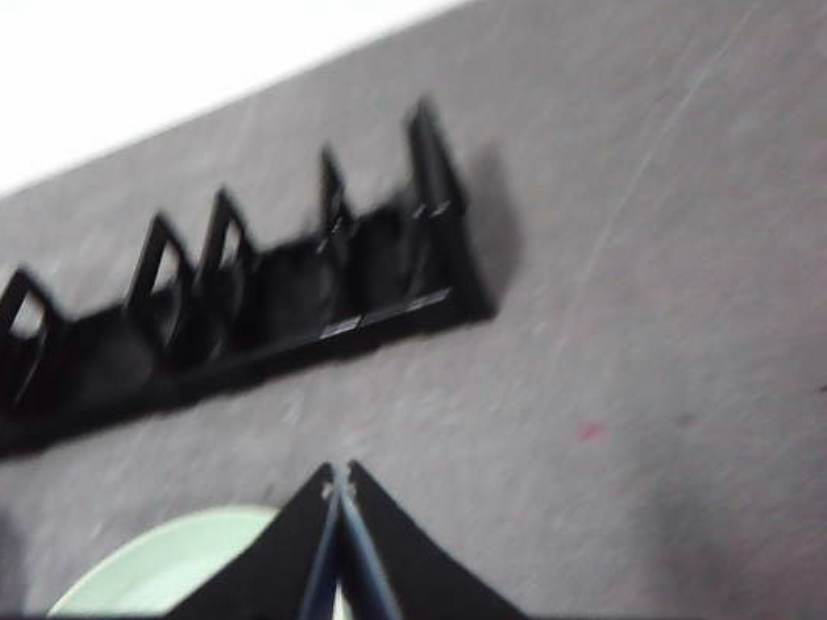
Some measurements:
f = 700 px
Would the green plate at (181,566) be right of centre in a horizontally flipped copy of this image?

Yes.

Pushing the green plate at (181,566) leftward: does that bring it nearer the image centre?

No.

